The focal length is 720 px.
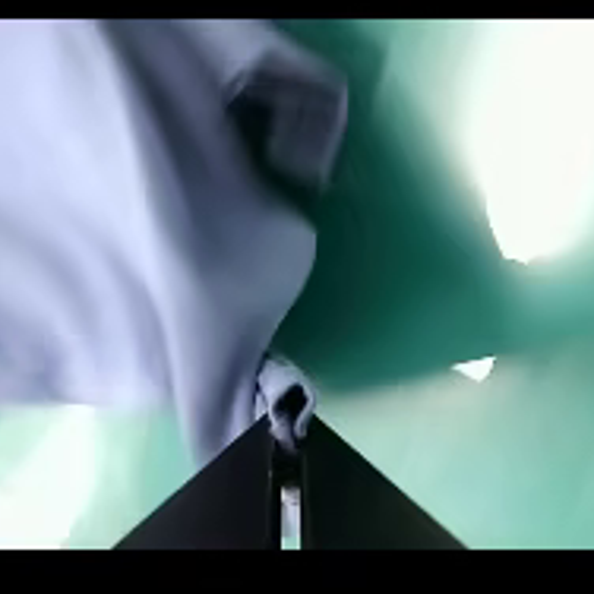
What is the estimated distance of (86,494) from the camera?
440mm

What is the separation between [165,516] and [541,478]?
0.180 meters

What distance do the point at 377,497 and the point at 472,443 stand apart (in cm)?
15.4

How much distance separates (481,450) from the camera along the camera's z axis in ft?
0.872

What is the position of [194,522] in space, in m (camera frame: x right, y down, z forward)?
(-0.016, 0.034, 0.108)

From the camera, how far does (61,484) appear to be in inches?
17.93

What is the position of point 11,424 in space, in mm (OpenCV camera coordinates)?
(-194, 87, 478)

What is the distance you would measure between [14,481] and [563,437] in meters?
0.392

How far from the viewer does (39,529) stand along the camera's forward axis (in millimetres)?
491

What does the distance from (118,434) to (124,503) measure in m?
0.046

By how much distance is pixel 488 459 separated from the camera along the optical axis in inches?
10.44

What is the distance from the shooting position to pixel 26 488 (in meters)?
0.488

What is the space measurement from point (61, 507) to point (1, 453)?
0.235 feet

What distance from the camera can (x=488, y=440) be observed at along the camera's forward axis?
0.263 m

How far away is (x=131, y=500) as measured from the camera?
16.22 inches

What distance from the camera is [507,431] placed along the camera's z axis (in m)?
0.258

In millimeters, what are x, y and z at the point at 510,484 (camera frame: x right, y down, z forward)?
(76, 67, 263)
